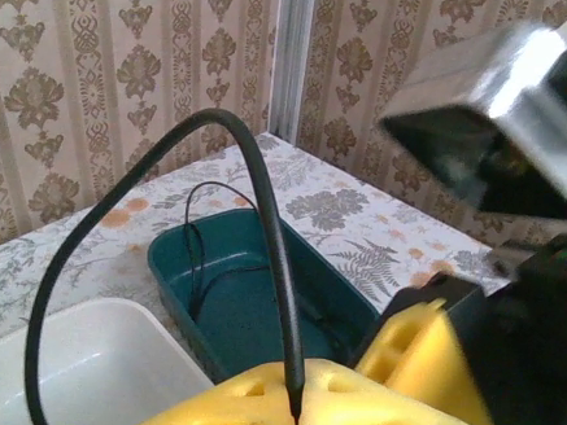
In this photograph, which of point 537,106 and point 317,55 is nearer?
point 537,106

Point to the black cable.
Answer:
(258, 171)

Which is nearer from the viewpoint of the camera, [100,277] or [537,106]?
[537,106]

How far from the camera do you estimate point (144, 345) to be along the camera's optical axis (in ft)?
1.528

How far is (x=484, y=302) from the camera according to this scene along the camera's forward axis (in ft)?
0.492

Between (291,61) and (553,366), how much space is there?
30.19 inches

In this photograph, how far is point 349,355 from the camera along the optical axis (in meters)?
0.518

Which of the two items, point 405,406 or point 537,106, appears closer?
point 405,406

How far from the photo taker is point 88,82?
2.007 ft

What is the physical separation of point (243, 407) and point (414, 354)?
3.12 inches

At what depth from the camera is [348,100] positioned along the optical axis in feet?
2.731

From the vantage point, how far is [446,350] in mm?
145

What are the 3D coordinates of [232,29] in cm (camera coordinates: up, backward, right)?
(27.5, -75.2, -7.6)

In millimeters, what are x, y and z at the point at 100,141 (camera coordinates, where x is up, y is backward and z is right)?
(93, -665, -241)

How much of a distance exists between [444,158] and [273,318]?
0.451 m

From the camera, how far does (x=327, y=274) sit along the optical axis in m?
0.534

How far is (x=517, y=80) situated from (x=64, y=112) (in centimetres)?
60.5

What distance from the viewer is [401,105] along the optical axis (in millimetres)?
117
